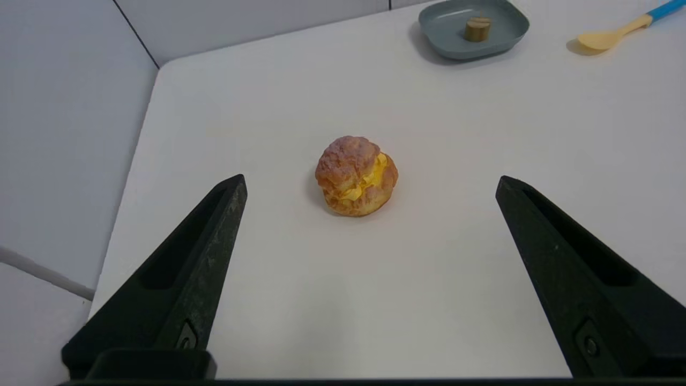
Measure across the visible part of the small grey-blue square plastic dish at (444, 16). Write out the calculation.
True span ~ 14.0 cm
Endpoints: (422, 30), (527, 30)
Span in pixels = 527 - 422 = 105 px
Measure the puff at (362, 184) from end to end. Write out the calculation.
True span ~ 7.4 cm
Endpoints: (324, 151), (383, 203)
Span in pixels = sqrt((383 - 324)**2 + (203 - 151)**2) = 79 px
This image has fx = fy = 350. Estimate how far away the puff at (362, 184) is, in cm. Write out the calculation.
Distance = focal length * true span / span in pixels = 350 * 7.4 / 79 = 32.8 cm
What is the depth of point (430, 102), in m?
0.41
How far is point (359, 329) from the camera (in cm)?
27.6
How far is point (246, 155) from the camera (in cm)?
41.1
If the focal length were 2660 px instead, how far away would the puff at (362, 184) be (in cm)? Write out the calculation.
Distance = focal length * true span / span in pixels = 2660 * 7.4 / 79 = 249.2 cm
